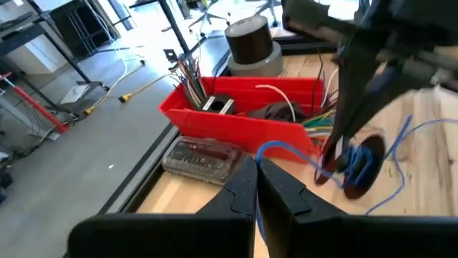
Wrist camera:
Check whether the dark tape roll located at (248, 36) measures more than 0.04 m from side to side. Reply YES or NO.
YES
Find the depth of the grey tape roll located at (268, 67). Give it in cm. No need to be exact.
54 cm
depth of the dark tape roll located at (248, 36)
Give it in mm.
510 mm
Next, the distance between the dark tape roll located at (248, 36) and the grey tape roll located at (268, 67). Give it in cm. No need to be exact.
8 cm
